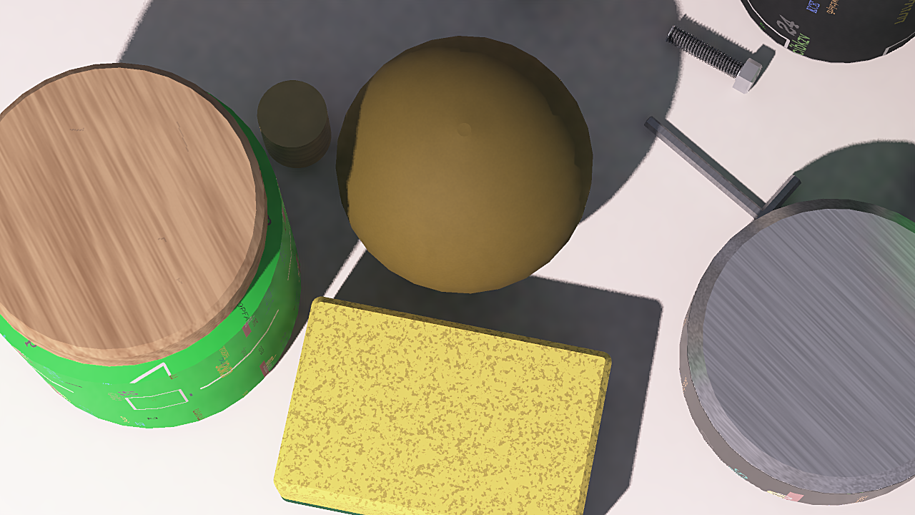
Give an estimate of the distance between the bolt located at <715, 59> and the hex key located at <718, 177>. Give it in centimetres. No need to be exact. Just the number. 4
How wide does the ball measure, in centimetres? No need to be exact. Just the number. 7
